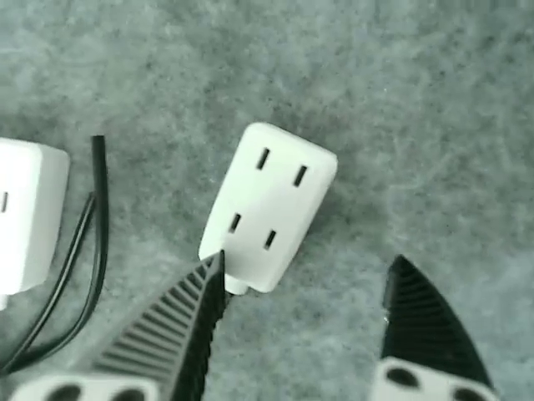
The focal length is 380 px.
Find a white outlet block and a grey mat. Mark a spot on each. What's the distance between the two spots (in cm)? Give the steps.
White outlet block: at (269, 205), depth: about 11.5 cm
Grey mat: at (435, 101), depth: about 12.9 cm
Offset across the image: about 6.6 cm
Depth offset = 12.9 - 11.5 = 1.4 cm
Total distance = sqrt(offset across the image^2 + depth offset^2) = sqrt(6.6^2 + 1.4^2) = 6.7 cm
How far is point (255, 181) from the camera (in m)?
0.115
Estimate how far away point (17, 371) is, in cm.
14.4
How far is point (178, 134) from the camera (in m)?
0.134
